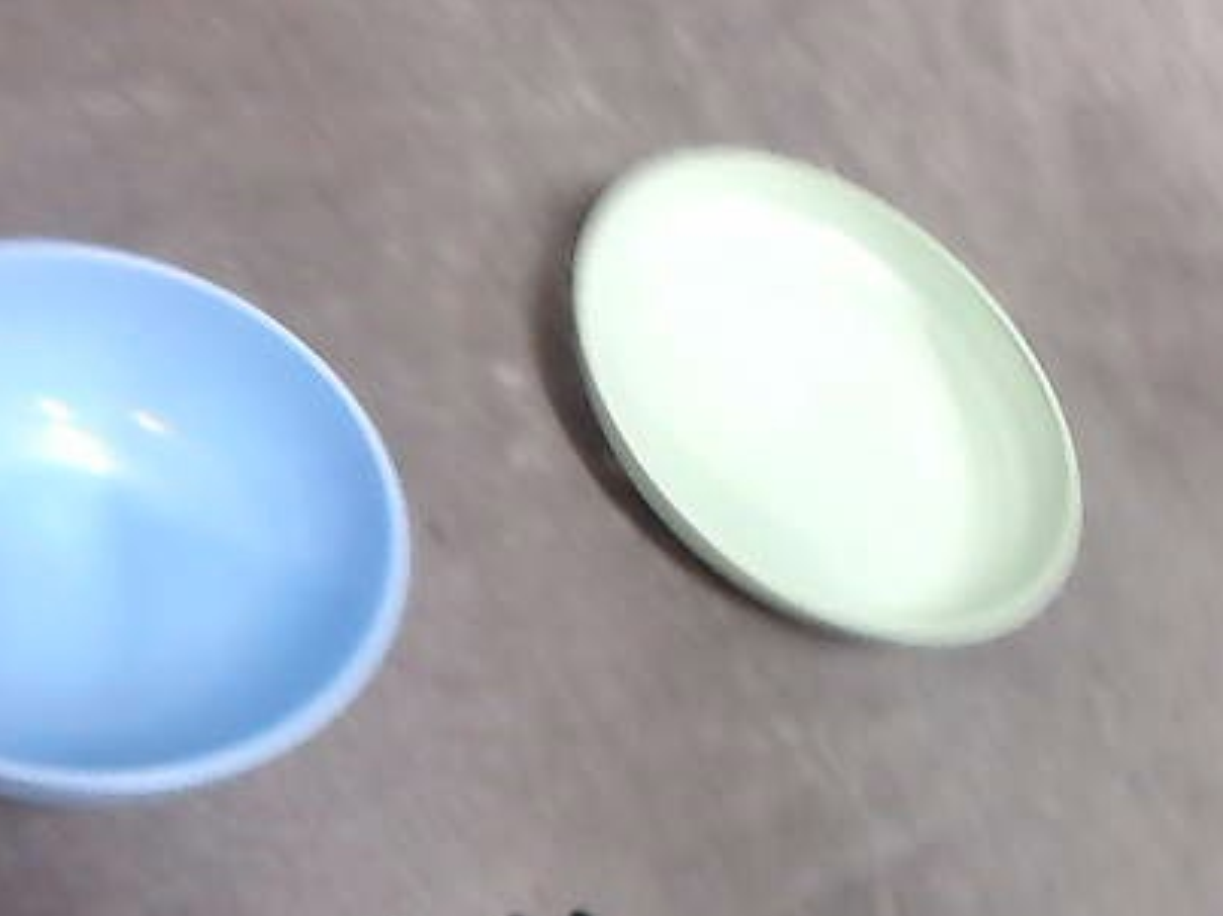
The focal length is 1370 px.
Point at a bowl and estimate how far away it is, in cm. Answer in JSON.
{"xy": [68, 514], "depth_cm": 34.0}
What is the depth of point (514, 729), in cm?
37.8
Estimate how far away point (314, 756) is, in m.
0.350
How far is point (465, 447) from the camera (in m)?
0.417
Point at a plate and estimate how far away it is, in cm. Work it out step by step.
Location: (830, 392)
Opposite edges: (608, 189), (1033, 614)
Size in the image = √((1033 − 608)² + (614 − 189)²) = 601 px
True size ≈ 20.1 cm
Distance = focal length × true size ÷ size in the image = 1370 × 20.1 ÷ 601 = 45.8 cm
